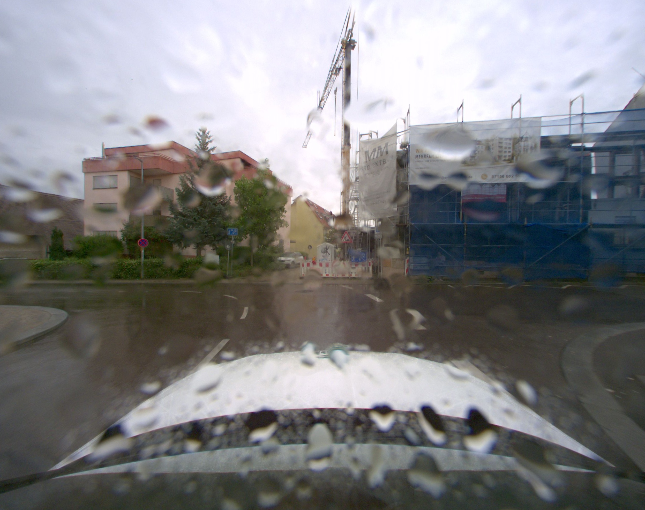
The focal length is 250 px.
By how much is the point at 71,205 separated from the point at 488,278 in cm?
4724

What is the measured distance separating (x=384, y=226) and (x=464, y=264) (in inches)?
203

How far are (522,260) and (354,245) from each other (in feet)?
34.2

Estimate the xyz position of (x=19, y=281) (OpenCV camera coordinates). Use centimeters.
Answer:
(-2237, 193, 1849)

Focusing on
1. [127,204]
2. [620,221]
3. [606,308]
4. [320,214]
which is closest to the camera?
[606,308]

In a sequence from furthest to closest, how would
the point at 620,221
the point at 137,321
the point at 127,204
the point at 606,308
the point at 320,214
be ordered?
the point at 320,214, the point at 127,204, the point at 137,321, the point at 620,221, the point at 606,308

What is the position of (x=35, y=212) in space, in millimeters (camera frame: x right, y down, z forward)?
(-32963, -4834, 28833)

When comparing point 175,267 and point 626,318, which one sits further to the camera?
point 175,267

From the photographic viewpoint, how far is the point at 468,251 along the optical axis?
1203cm

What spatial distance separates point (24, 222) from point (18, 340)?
35099 mm

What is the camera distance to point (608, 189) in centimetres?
1267

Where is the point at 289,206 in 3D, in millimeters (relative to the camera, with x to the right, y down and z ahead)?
(-4665, -6756, 35791)

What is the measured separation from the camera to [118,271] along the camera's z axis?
58.2 feet

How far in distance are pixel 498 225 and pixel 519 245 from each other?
131 cm

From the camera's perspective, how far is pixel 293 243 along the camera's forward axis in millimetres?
42243

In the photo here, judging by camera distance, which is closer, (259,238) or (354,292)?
(354,292)

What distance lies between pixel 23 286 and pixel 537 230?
3361cm

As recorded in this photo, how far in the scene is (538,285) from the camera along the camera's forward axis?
35.4ft

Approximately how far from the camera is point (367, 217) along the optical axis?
50.1 ft

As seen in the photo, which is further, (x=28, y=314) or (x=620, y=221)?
(x=620, y=221)

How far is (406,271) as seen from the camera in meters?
12.6

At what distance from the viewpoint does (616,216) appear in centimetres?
1256

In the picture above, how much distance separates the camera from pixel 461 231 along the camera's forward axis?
39.6 feet
